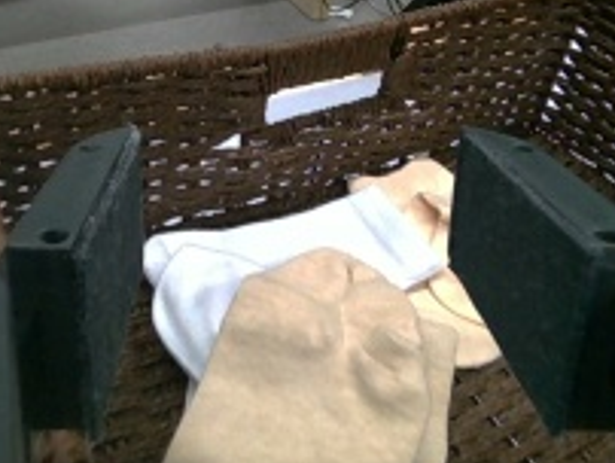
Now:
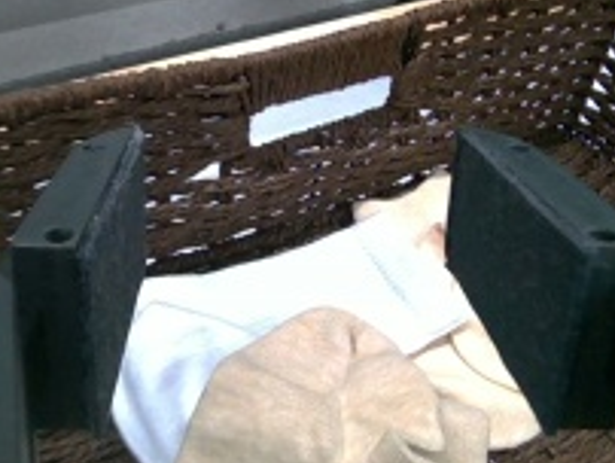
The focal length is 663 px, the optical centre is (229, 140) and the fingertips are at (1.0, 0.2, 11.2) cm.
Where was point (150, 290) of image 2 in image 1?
[180, 239]
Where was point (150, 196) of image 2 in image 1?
[184, 161]
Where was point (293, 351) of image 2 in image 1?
[302, 277]
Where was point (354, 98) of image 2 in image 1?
[351, 87]
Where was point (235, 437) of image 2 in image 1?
[260, 329]
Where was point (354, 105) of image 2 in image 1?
[351, 92]
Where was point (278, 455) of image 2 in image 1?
[293, 341]
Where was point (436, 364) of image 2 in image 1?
[417, 302]
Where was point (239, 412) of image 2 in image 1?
[262, 312]
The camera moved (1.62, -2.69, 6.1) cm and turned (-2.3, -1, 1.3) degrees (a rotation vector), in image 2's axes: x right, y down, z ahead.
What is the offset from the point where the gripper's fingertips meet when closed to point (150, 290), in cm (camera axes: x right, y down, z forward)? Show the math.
Match in image 1: (180, 239)
Lens distortion: small
With the camera's turn undone = (180, 239) rotated by (2.3, 1, -1.3) degrees = (194, 213)
Disparity in y = 213 - 290 = -77 px
Pixels from centre = 213 - 140 = 73 px
Depth = (focal length * move down - pixels from centre * move ahead) / disparity = (663 * (-2.69) - 73 * 6.1) / (-77) = (-1783.47 - 445.3) / (-77) = -2228.77 / (-77) = 28.9 cm
Right of the camera = (x - centre x) * depth / focal length = (150 - 229) * 28.9 / 663 = -3.4 cm
Down from the camera = (y - centre y) * depth / focal length = (290 - 140) * 28.9 / 663 = 6.5 cm
Offset = (right, down, depth) - fingertips = (-3.4, 6.5, 28.9) - (1.0, 0.2, 11.2) = (-4.4, 6.3, 17.7) cm
Would closing now pinch that exact spot? no
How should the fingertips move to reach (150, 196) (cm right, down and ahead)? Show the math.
Match in image 1: (184, 161)
Lens distortion: small
With the camera's turn undone = (184, 161) rotated by (2.3, 1, -1.3) degrees = (196, 135)
Disparity in y = 135 - 196 = -61 px
Pixels from centre = 135 - 140 = -5 px
Depth = (focal length * move down - pixels from centre * move ahead) / disparity = (663 * (-2.69) - (-5) * 6.1) / (-61) = (-1783.47 - (-30.5)) / (-61) = -1752.97 / (-61) = 28.7 cm
Right of the camera = (x - centre x) * depth / focal length = (150 - 229) * 28.7 / 663 = -3.4 cm
Down from the camera = (y - centre y) * depth / focal length = (196 - 140) * 28.7 / 663 = 2.4 cm
Offset = (right, down, depth) - fingertips = (-3.4, 2.4, 28.7) - (1.0, 0.2, 11.2) = (-4.4, 2.2, 17.5) cm
Would closing now pinch that exact spot? no
